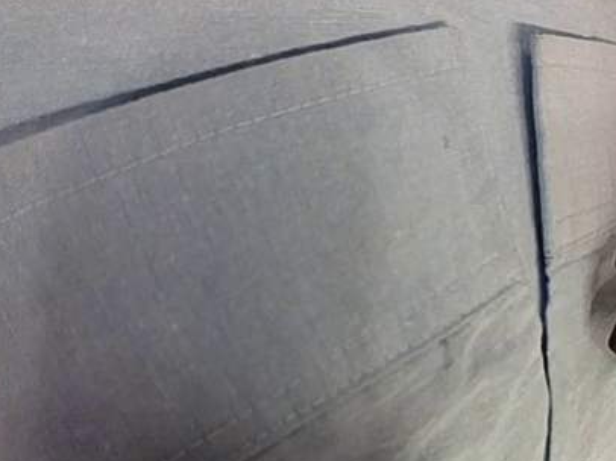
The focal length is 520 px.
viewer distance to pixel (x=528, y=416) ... 5 inches.
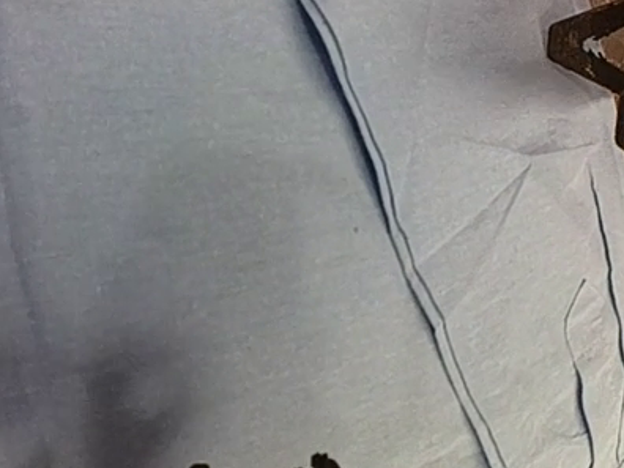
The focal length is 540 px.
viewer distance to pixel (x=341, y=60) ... 6 inches.
